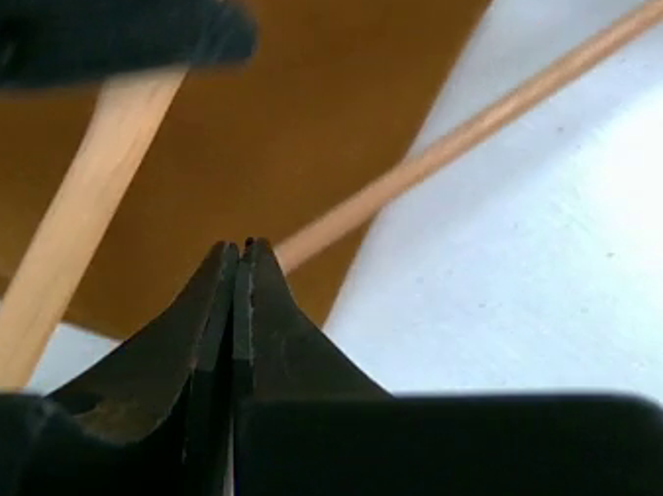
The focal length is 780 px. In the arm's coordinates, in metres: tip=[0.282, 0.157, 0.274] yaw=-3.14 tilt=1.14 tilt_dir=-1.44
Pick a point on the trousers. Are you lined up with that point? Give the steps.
Trousers: at (306, 73)
Going straight down, the gripper lands at: (397, 314)
Error right in the image ~ -0.038 m
Error up in the image ~ 0.121 m
Image right, in the arm's axes = (cos(yaw), sin(yaw)) = (cos(-3.14), sin(-3.14)) = (-1.000, -0.002)
Image up, in the arm's axes = (-sin(yaw), cos(yaw)) = (0.002, -1.000)
Move = error right * image right + error up * image up = -0.038 * (-1.000, -0.002) + 0.121 * (0.002, -1.000) = (0.038, -0.121) m
New position = tip + move = (0.282, 0.157) + (0.038, -0.121) = (0.320, 0.036) m
Length of the move = sqrt(0.038**2 + (-0.121)**2) = 0.127 m
Lined up (within 0.02 m)? 0.127 >= 0.02, so no
